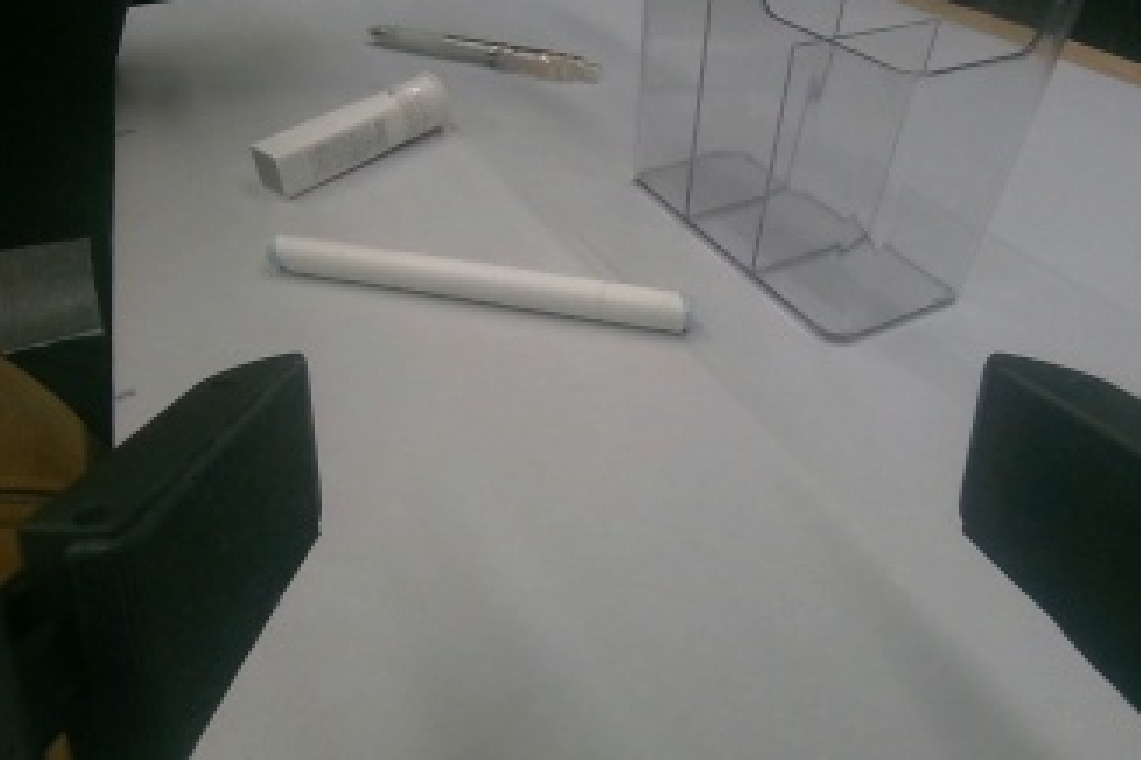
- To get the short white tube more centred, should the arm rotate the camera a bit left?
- yes
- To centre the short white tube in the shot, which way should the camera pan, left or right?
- left
